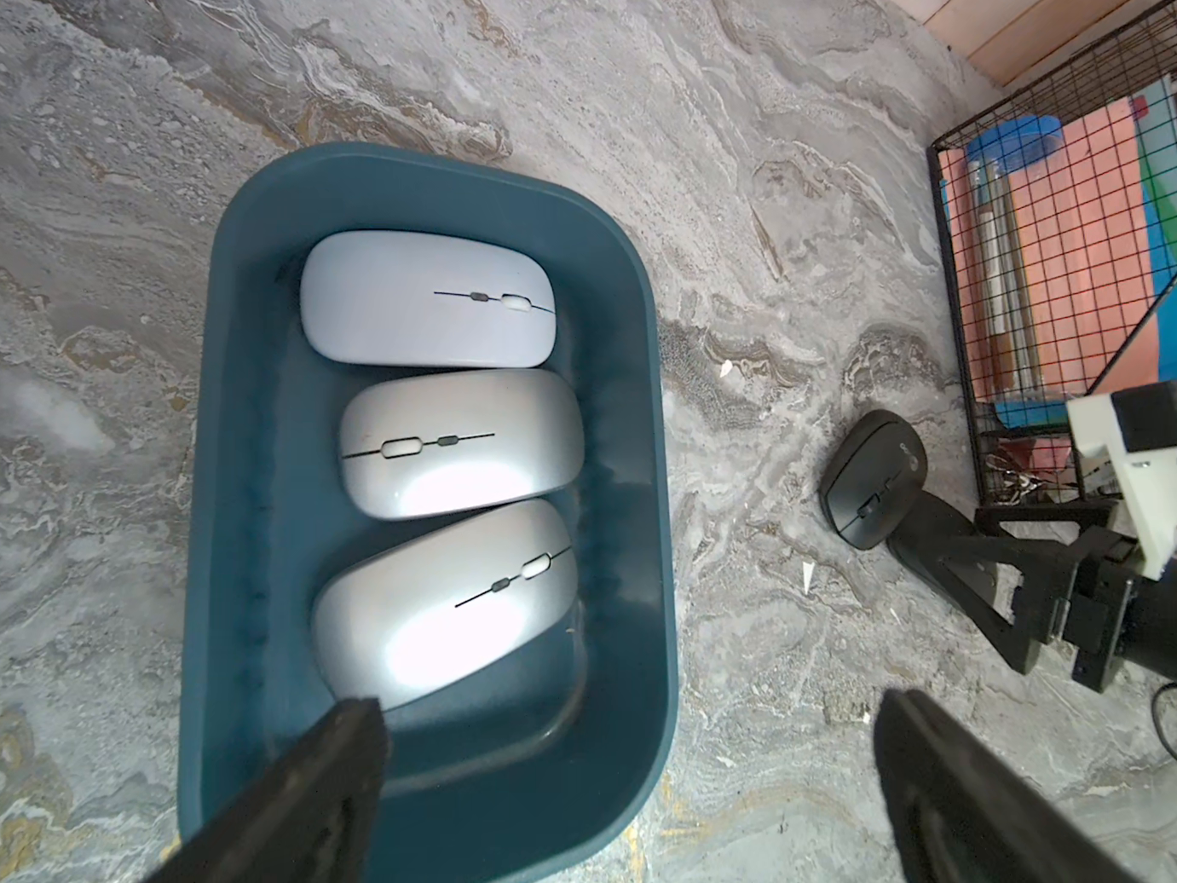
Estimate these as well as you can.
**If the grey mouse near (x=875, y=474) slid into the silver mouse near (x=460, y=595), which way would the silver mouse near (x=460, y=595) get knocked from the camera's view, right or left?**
left

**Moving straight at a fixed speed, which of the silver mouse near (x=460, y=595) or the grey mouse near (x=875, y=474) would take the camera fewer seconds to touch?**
the silver mouse

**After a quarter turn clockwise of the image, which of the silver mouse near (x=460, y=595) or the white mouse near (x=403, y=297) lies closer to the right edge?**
the white mouse

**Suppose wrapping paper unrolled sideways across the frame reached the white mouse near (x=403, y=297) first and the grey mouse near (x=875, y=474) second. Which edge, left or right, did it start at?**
left

